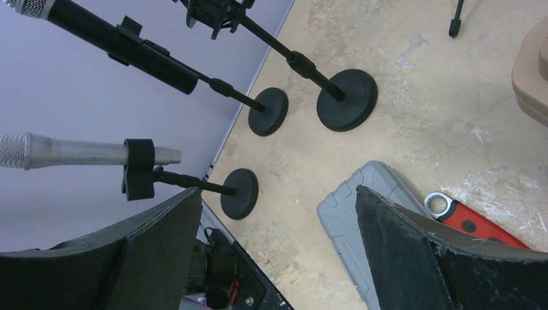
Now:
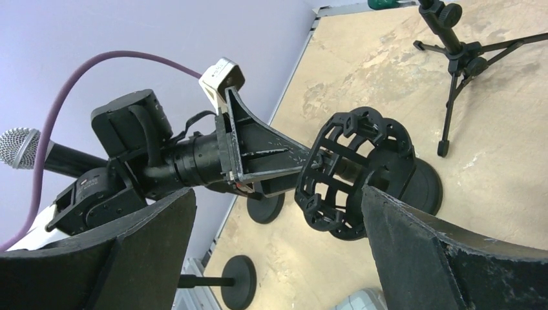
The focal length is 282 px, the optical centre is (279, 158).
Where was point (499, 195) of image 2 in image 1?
[508, 60]
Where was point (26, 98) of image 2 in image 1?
out of view
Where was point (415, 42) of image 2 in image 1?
out of view
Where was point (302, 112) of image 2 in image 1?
[307, 27]
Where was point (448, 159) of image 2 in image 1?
[459, 38]
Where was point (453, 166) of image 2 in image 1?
[463, 44]
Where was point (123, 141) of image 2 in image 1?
moved
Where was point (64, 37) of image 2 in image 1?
out of view
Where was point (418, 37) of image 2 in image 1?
out of view
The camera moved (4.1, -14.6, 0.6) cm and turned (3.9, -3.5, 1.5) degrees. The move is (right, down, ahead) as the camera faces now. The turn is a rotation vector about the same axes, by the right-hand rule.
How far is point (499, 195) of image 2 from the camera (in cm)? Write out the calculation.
Match in image 1: (508, 60)
Lens distortion: small
Corrected for the turn = (508, 60) rotated by (-3.9, 3.5, -1.5) degrees = (530, 70)
Disparity in y = 70 - 195 = -125 px
Pixels from centre = 70 - 158 = -88 px
Depth = (focal length · move down - pixels from centre · move ahead) / disparity = (282 · (-14.6) - (-88) · 0.6) / (-125) = (-4117.2 - (-52.8)) / (-125) = -4064.4 / (-125) = 32.5 cm
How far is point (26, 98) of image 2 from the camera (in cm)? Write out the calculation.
Match in image 1: out of view, so can't triangulate
Depth ≈ 47.9 cm
